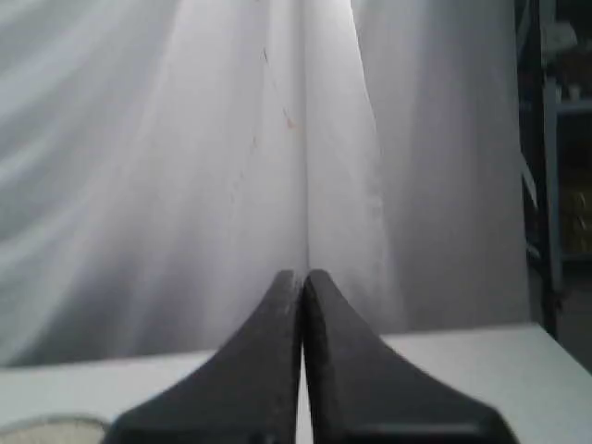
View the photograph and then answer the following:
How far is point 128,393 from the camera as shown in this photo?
609 millimetres

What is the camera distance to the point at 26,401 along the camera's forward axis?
0.618 m

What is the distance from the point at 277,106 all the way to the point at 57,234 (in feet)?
1.707

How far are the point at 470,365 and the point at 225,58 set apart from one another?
68.2 centimetres

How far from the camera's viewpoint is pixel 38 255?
94.9 cm

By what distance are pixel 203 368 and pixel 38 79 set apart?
1000mm

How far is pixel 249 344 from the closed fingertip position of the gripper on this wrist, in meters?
0.042

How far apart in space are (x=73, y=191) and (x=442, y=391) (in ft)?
3.247

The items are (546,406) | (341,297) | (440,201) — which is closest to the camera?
(341,297)

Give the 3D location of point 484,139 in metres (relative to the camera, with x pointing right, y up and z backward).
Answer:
(0.360, 0.123, -0.877)

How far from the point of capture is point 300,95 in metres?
0.895

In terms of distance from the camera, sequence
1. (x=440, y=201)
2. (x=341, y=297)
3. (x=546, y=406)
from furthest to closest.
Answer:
(x=440, y=201)
(x=546, y=406)
(x=341, y=297)

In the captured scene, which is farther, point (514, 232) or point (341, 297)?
point (514, 232)

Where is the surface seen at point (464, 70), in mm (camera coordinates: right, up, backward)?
(320, 251, -869)

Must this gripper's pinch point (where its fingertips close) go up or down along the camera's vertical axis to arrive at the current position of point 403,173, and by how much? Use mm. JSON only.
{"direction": "up", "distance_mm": 92}

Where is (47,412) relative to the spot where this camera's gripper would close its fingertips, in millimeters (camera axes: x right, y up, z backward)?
(-318, -233, -467)

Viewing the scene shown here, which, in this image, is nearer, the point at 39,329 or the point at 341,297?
the point at 341,297

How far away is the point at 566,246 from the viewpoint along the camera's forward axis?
2465 mm

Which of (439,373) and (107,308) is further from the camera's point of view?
(107,308)

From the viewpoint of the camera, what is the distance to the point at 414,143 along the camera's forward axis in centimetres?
87.9

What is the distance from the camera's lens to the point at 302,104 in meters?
0.895

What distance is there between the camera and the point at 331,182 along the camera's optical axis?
0.882 metres

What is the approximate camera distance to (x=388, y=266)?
89.5 cm

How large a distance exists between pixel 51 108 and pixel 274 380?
99.3 centimetres

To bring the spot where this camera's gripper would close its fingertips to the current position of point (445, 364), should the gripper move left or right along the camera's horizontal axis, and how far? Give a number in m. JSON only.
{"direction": "right", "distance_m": 0.191}

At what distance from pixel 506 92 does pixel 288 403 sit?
3.100ft

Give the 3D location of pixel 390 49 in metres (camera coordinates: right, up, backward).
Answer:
(0.181, 0.293, -0.873)
